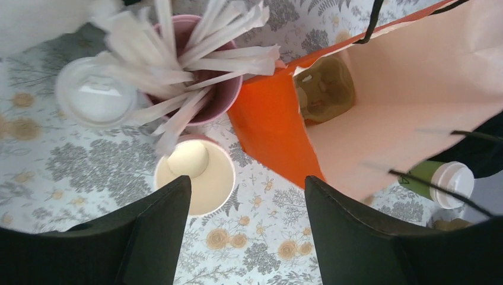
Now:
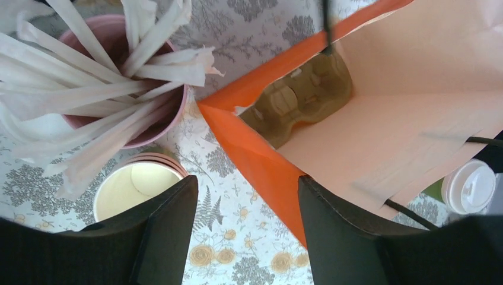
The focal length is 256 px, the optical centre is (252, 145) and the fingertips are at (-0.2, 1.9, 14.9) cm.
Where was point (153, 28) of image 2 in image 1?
[224, 28]
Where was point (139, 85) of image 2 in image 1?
[190, 76]
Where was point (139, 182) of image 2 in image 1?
[175, 164]
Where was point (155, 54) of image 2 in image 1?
[215, 50]
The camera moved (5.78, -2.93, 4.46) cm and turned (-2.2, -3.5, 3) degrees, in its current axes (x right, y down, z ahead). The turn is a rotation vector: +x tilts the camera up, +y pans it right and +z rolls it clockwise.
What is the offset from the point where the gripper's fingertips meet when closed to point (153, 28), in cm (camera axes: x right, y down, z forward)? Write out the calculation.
Match in image 1: (224, 28)
Lens distortion: small
Corrected for the turn = (224, 28) rotated by (2.2, 3.5, -3) degrees = (233, 18)
Shift in x = 233 - 153 = 80 px
Pixels from centre = 233 - 252 = -19 px
Depth = (focal length × move right - pixels from centre × move ahead) / shift = (256 × 5.78 - (-19) × 4.46) / 80 = (1479.68 - (-84.74)) / 80 = 1564.42 / 80 = 19.6 cm
Right of the camera = (x - centre x) × depth / focal length = (153 - 252) × 19.6 / 256 = -7.6 cm
Down from the camera = (y - centre y) × depth / focal length = (28 - 145) × 19.6 / 256 = -9.0 cm
From the fingertips = (right, down, depth) - fingertips = (-7.6, -9.0, 19.6) - (-0.2, 1.9, 14.9) = (-7.4, -10.9, 4.7) cm
Between the fingers? no
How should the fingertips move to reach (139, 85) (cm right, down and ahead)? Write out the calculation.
Match in image 1: (190, 76)
Lens distortion: small
Corrected for the turn = (190, 76) rotated by (2.2, 3.5, -3) degrees = (202, 69)
Shift in x = 202 - 139 = 63 px
Pixels from centre = 202 - 252 = -50 px
Depth = (focal length × move right - pixels from centre × move ahead) / shift = (256 × 5.78 - (-50) × 4.46) / 63 = (1479.68 - (-223)) / 63 = 1702.68 / 63 = 27.0 cm
Right of the camera ≈ -12.1 cm
Down from the camera ≈ -6.3 cm
From the fingertips = (right, down, depth) - fingertips = (-12.1, -6.3, 27.0) - (-0.2, 1.9, 14.9) = (-11.9, -8.2, 12.1) cm
Between the fingers? no
